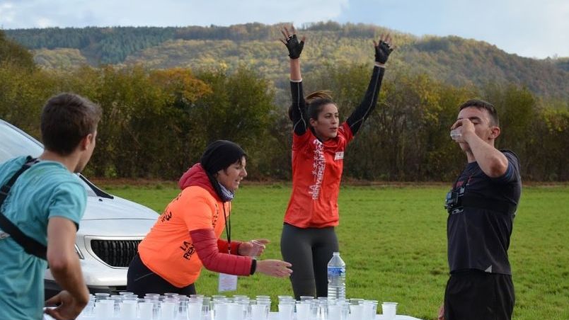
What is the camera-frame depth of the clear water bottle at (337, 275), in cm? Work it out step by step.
Opposite edges: (336, 252), (336, 299)
Physical size across the view ≈ 32.3 cm
Size in pixels = 299 - 252 = 47 px
Focal length ≈ 910 px
Depth = focal length × physical size / size in pixels = 910 × 32.3 / 47 = 625.4 cm
